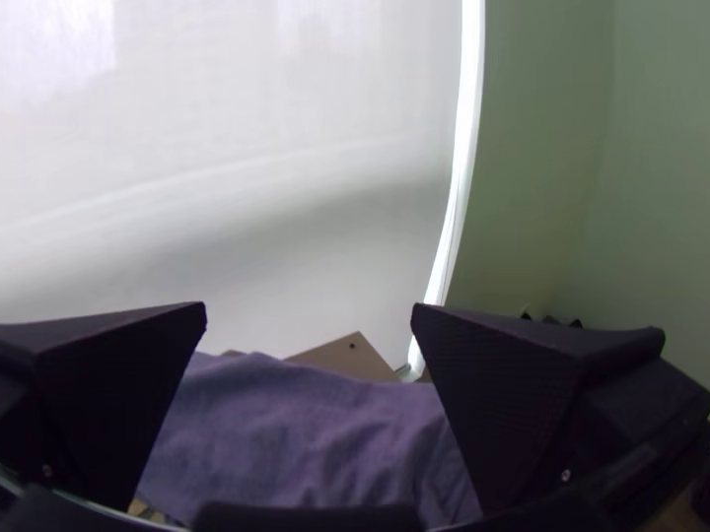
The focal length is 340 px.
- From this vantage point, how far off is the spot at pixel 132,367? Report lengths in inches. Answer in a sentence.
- The spot at pixel 132,367 sits about 2.4 inches away.
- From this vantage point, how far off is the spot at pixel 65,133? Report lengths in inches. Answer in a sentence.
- The spot at pixel 65,133 sits about 8.1 inches away.
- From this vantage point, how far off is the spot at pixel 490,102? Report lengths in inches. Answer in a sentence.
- The spot at pixel 490,102 sits about 19.1 inches away.
